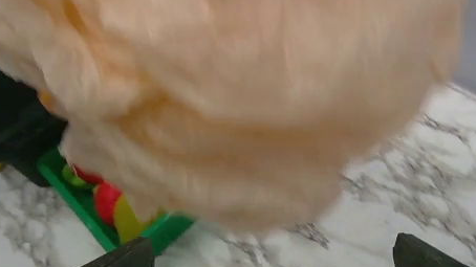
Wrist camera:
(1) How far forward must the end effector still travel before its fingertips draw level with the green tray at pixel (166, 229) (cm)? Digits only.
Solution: 21.2
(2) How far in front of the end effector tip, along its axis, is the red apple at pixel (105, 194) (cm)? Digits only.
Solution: 26.0
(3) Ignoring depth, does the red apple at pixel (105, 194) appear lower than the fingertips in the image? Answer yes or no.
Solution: no
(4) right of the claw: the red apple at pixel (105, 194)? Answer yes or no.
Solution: no
